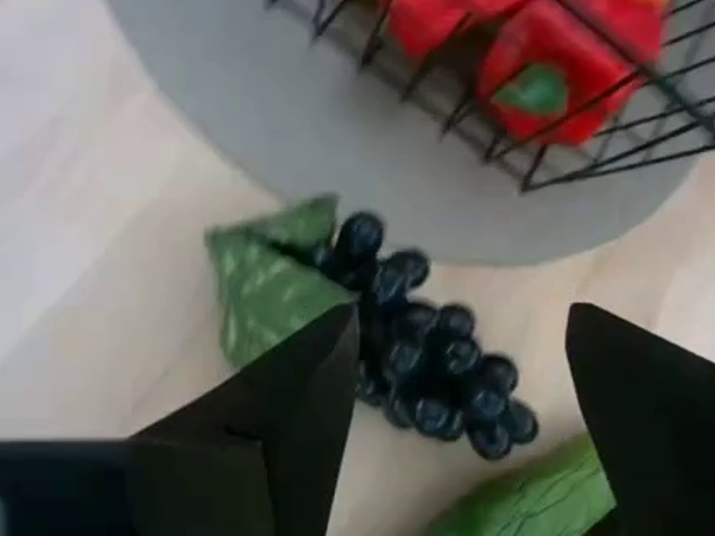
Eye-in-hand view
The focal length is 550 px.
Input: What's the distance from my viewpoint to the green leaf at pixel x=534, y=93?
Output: ~25.0 centimetres.
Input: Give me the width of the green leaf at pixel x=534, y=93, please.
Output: ~2.6 centimetres.
